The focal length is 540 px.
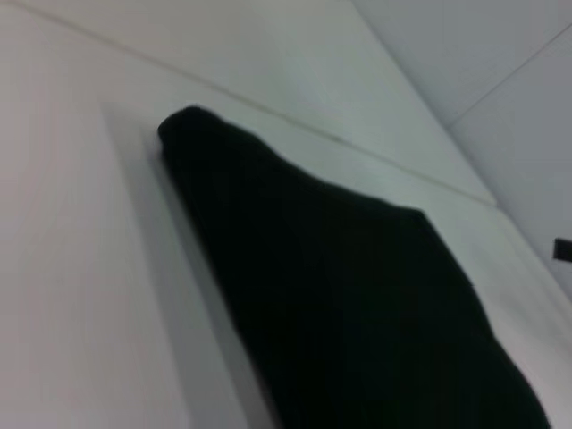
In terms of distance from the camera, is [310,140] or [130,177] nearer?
[130,177]

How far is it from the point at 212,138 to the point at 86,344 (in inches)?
5.30

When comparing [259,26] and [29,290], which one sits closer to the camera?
[29,290]

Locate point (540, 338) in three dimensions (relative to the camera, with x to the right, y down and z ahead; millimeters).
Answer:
(279, 130, 590)

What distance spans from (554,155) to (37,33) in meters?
0.781

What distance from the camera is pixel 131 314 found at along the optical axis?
217 millimetres

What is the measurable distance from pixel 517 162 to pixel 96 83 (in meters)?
0.752

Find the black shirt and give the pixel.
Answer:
(357,305)

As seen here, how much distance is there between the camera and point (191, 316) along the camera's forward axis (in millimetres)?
240

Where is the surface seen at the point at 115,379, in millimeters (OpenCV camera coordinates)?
(-58, 57, 194)

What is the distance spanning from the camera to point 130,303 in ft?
0.724

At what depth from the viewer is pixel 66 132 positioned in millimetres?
257

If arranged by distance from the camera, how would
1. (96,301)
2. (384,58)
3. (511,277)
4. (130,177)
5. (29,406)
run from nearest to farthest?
(29,406), (96,301), (130,177), (511,277), (384,58)

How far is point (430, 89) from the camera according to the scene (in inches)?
38.79

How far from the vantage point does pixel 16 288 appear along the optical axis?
190mm

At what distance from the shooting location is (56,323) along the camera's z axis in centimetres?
19.2

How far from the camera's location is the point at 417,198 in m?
0.597

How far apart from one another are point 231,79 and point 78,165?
0.207 m
